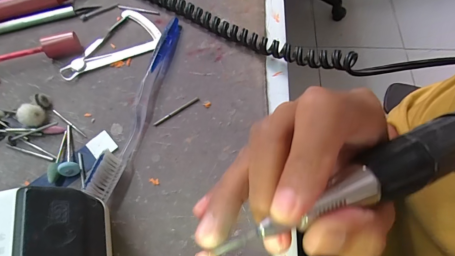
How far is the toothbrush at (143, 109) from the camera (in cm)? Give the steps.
Edge pixels: (180, 25), (91, 195)
Actual size parallel to the image plane ~ 15.9 cm
Apparent size = sqrt((180 - 91)**2 + (195 - 25)**2) = 192 px
Focal length ~ 270 px
Depth = focal length * actual size / apparent size = 270 * 15.9 / 192 = 22.4 cm
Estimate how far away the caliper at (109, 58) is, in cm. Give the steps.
Edge pixels: (66, 81), (140, 13)
Actual size parallel to the image plane ~ 9.6 cm
Apparent size = sqrt((140 - 66)**2 + (81 - 13)**2) = 100 px
Depth = focal length * actual size / apparent size = 270 * 9.6 / 100 = 25.9 cm
